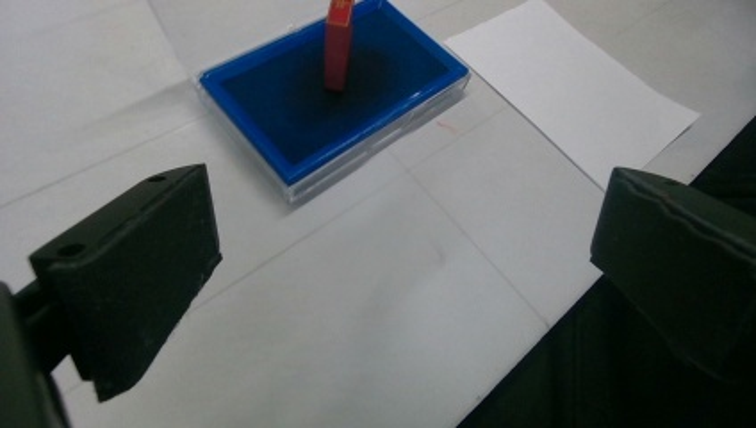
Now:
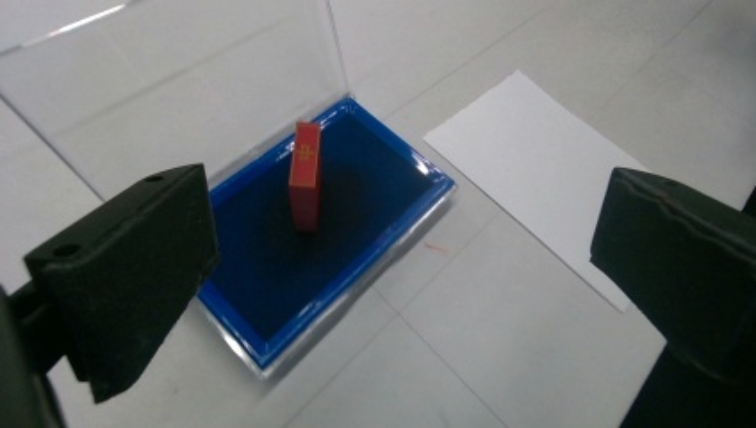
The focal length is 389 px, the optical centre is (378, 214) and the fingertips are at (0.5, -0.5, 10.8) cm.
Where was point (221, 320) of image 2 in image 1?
[257, 146]
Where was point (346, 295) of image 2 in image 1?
[365, 146]
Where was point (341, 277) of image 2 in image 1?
[362, 127]
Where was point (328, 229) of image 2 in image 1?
[353, 91]
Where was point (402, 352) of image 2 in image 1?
[408, 199]
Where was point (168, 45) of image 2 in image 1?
out of view
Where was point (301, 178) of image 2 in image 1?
[337, 19]
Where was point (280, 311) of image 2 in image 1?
[306, 146]
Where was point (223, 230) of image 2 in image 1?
[263, 83]
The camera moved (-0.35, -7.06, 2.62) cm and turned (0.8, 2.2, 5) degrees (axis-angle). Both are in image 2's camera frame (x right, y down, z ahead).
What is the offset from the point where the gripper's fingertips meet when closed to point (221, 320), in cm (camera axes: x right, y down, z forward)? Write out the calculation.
Match in image 1: (257, 146)
Lens distortion: small
Without the rotation = (257, 146) rotated by (-0.8, -2.2, -5) degrees = (235, 162)
Disparity in y = 162 - 320 = -158 px
Pixels from centre = 162 - 214 = -52 px
Depth = (focal length · move down - pixels from centre · move ahead) / disparity = (389 · (-7.06) - (-52) · 2.62) / (-158) = (-2746.34 - (-136.24)) / (-158) = -2610.1 / (-158) = 16.5 cm
Right of the camera = (x - centre x) · depth / focal length = (221 - 378) · 16.5 / 389 = -6.7 cm
Down from the camera = (y - centre y) · depth / focal length = (320 - 214) · 16.5 / 389 = 4.5 cm
From the fingertips = (right, down, depth) - fingertips = (-6.7, 4.5, 16.5) - (0.5, -0.5, 10.8) = (-7.2, 5.0, 5.7) cm
If I closed now, would that point be between the fingertips? no
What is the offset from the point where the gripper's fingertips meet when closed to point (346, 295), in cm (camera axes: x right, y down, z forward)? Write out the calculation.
Match in image 1: (365, 146)
Lens distortion: small
Without the rotation = (365, 146) rotated by (-0.8, -2.2, -5) degrees = (344, 153)
Disparity in y = 153 - 295 = -142 px
Pixels from centre = 153 - 214 = -61 px
Depth = (focal length · move down - pixels from centre · move ahead) / disparity = (389 · (-7.06) - (-61) · 2.62) / (-142) = (-2746.34 - (-159.82)) / (-142) = -2586.52 / (-142) = 18.2 cm
Right of the camera = (x - centre x) · depth / focal length = (346 - 378) · 18.2 / 389 = -1.5 cm
Down from the camera = (y - centre y) · depth / focal length = (295 - 214) · 18.2 / 389 = 3.8 cm
From the fingertips = (right, down, depth) - fingertips = (-1.5, 3.8, 18.2) - (0.5, -0.5, 10.8) = (-2.0, 4.3, 7.4) cm
If I closed now, would that point be between the fingertips? no
